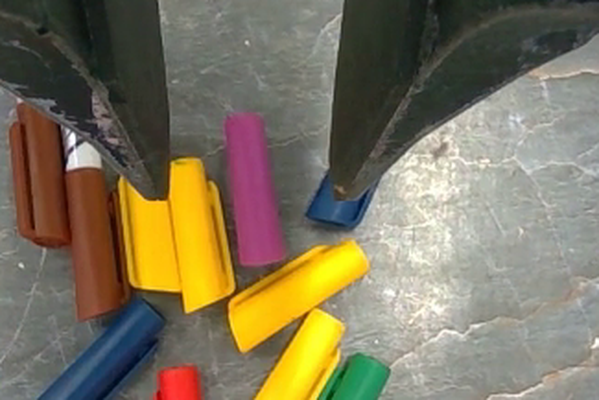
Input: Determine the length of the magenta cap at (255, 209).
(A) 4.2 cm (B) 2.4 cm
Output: (A)
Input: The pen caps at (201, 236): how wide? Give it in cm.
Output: 1.4 cm
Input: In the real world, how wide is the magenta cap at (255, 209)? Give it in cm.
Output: 1.2 cm
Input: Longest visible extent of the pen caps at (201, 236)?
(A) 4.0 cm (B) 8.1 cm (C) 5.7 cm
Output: (A)
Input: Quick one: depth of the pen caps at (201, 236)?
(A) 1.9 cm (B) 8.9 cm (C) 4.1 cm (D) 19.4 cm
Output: (D)
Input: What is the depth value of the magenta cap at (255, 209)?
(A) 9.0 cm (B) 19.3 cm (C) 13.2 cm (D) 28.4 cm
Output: (B)
